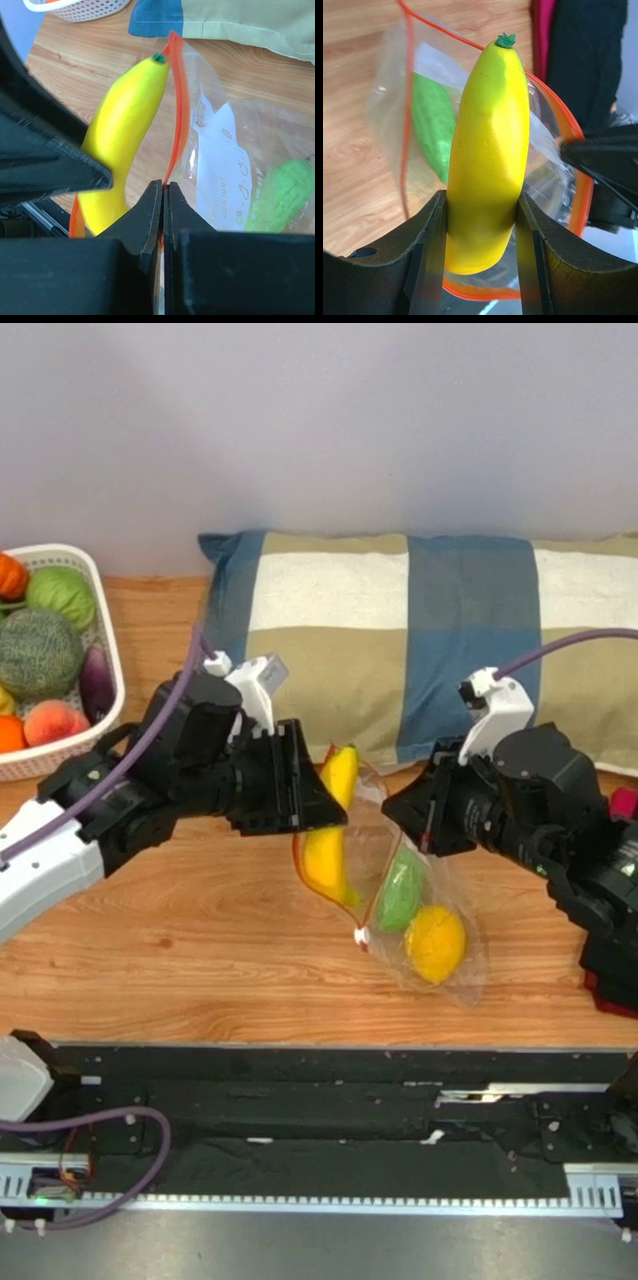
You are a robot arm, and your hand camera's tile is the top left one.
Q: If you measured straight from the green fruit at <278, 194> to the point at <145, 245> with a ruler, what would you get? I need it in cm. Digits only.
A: 24.6
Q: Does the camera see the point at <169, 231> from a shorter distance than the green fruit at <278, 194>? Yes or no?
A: Yes
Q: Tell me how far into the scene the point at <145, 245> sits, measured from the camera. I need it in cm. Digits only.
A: 7.3
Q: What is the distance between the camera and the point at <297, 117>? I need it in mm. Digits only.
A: 337
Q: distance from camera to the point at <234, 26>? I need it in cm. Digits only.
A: 33.4
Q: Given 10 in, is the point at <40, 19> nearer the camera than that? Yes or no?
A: No
